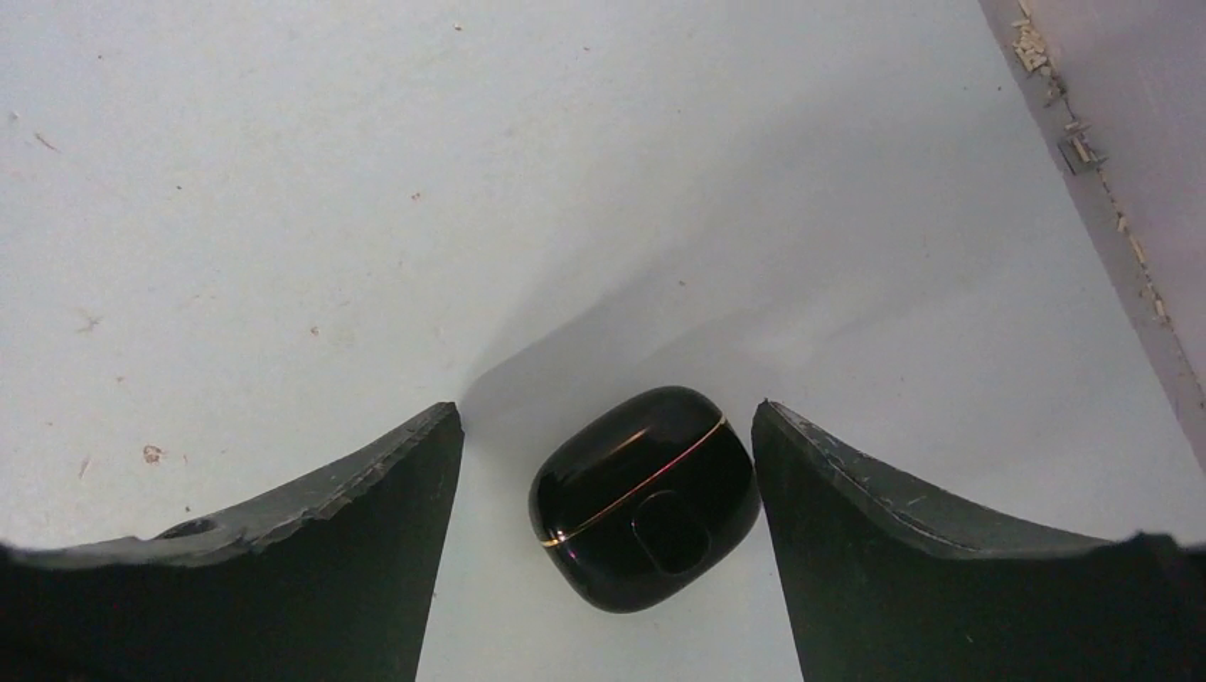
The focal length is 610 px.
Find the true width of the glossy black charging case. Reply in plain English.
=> From the image, the width of the glossy black charging case is estimated at 4.9 centimeters.
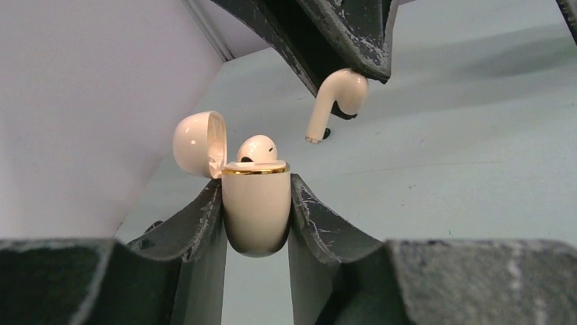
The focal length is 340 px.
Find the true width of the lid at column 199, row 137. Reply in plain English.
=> From the image, the width of the lid at column 199, row 137 is estimated at 1.8 centimeters.
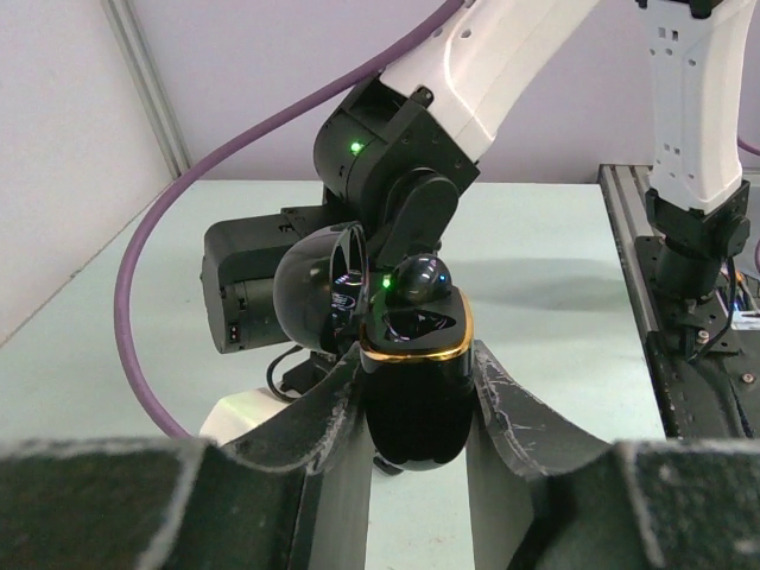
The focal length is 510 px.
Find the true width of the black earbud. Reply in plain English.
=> From the image, the width of the black earbud is estimated at 1.2 centimeters.
